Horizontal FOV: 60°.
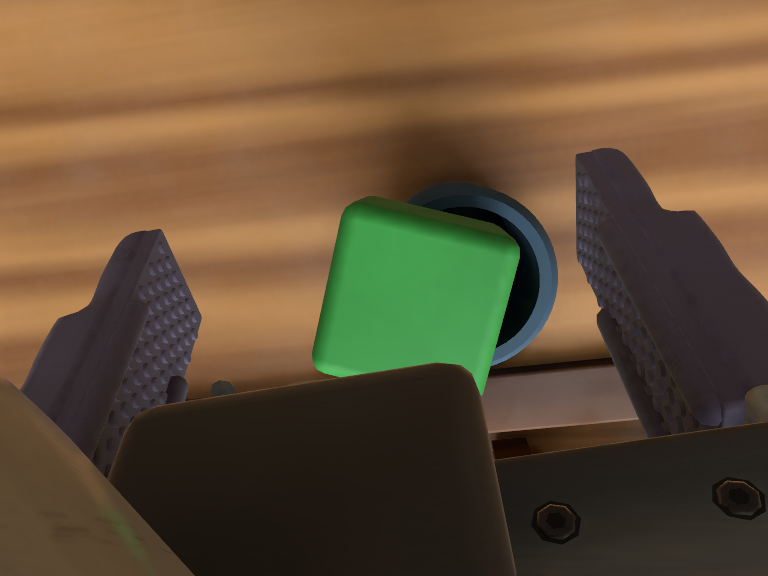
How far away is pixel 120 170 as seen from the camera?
325 mm

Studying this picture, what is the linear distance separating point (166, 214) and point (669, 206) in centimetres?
24.3

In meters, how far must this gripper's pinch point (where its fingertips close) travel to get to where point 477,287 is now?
0.04

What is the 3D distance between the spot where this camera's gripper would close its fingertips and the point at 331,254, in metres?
0.17

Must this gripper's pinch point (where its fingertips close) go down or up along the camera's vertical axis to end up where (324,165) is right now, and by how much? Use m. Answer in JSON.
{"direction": "up", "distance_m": 0.048}

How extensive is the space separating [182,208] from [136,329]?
0.695 ft

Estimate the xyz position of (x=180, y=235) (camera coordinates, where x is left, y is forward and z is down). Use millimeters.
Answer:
(101, 329, -26)

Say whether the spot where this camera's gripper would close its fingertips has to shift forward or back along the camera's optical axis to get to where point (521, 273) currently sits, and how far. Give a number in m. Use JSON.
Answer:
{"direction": "forward", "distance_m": 0.112}

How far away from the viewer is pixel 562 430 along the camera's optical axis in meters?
1.14

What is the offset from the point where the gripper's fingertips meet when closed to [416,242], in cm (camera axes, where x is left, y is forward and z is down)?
(-1.1, 1.8, -0.1)

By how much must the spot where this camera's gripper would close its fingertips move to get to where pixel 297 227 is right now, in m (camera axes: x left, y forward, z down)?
(0.040, 0.166, -0.019)

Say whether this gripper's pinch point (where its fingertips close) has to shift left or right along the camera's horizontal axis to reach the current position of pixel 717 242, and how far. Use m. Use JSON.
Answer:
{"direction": "right", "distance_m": 0.059}

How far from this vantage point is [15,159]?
328 mm

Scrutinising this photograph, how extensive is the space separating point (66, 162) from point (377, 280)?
0.731ft

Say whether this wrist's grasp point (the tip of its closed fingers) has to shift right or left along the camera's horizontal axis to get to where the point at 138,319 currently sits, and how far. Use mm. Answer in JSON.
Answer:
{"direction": "left", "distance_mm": 46}

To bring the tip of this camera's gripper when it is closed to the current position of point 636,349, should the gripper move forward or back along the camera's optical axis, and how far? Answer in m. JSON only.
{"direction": "back", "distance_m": 0.036}

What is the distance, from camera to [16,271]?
13.33 inches

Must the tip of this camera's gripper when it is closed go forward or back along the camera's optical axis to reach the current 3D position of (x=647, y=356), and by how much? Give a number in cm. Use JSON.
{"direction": "back", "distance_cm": 4.4}

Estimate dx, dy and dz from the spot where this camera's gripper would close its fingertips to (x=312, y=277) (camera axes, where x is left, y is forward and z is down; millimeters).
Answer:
(33, 170, 6)

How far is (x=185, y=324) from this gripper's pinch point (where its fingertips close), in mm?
49
